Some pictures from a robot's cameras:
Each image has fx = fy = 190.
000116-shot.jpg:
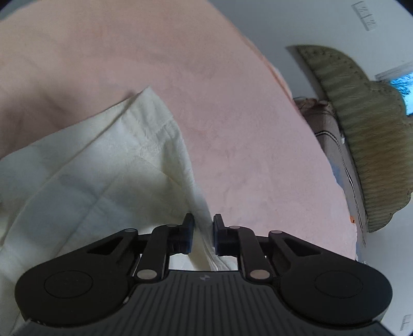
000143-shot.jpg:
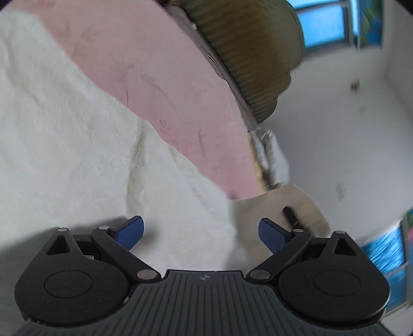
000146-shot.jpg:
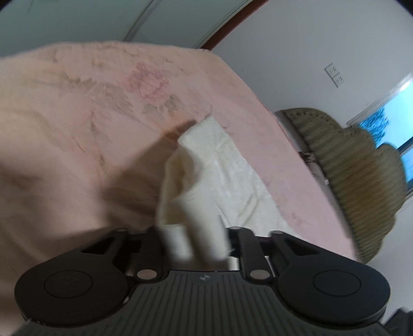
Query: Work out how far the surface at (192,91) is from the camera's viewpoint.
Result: 310 millimeters
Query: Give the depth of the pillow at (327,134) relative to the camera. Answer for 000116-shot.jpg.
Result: 842 millimeters
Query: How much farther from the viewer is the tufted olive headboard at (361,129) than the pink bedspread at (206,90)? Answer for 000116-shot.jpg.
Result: 832 millimeters
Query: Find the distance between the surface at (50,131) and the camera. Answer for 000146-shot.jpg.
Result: 107 millimeters
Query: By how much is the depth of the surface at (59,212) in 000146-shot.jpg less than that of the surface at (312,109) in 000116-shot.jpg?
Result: 929 millimeters
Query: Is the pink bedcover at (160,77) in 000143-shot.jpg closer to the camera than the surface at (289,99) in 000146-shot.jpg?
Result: Yes
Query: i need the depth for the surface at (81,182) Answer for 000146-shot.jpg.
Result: 116 millimeters
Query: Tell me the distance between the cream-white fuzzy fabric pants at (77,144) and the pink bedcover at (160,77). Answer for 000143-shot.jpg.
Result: 210 millimeters
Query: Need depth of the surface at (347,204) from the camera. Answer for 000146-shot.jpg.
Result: 1504 millimeters
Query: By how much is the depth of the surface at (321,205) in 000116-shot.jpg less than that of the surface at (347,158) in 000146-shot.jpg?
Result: 952 millimeters
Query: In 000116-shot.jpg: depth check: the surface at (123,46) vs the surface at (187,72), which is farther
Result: The surface at (187,72)
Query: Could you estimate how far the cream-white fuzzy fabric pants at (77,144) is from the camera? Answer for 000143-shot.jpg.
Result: 124 millimeters
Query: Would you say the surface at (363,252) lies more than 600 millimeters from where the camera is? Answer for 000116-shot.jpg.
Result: Yes
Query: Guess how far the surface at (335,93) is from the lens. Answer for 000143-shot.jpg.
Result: 1957 millimeters
